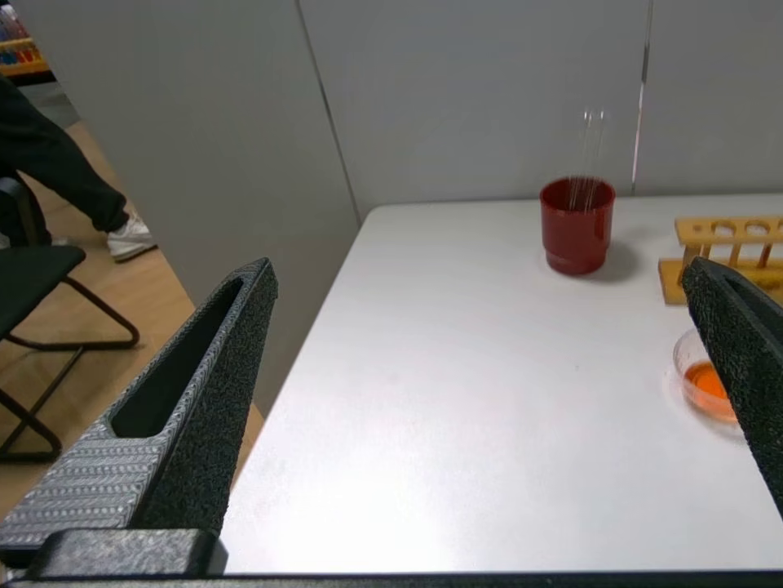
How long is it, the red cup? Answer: around 11.2 centimeters
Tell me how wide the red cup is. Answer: The red cup: about 7.3 centimeters.
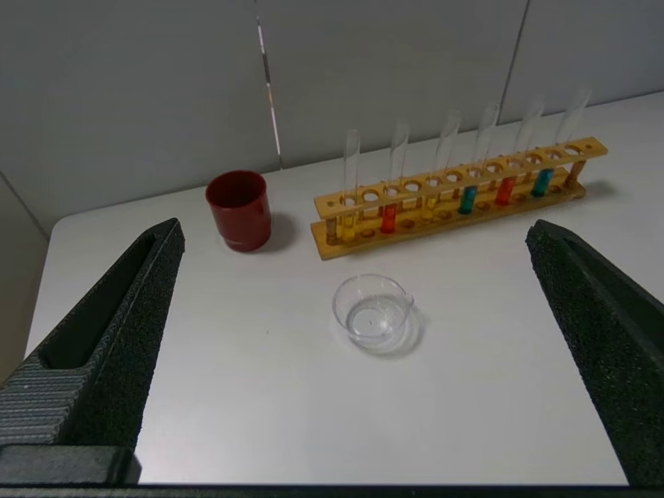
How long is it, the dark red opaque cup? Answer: around 11.1 centimeters
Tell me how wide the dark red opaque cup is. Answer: The dark red opaque cup: about 7.5 centimeters.
